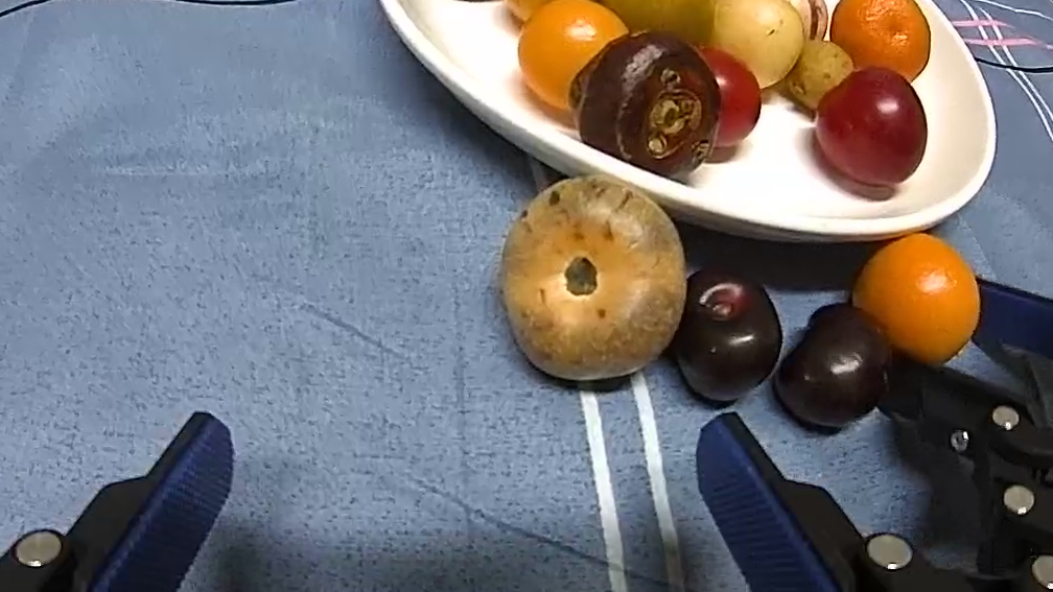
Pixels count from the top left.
A graduated filter darkens the photo progressively toward its top edge. Which of the round brown fruit at x=592, y=260 or the tan round fruit at x=754, y=24 gets darkened more?
(a) the tan round fruit
(b) the round brown fruit
(a)
If the photo were cut vertically halfway between the tan round fruit at x=754, y=24 and the round brown fruit at x=592, y=260, would the tan round fruit at x=754, y=24 be on the left or right piece?
(a) left
(b) right
(b)
Pushed sideways the short way to the frame's border, which border does the tan round fruit at x=754, y=24 hit, left or right?
(a) left
(b) right
(b)
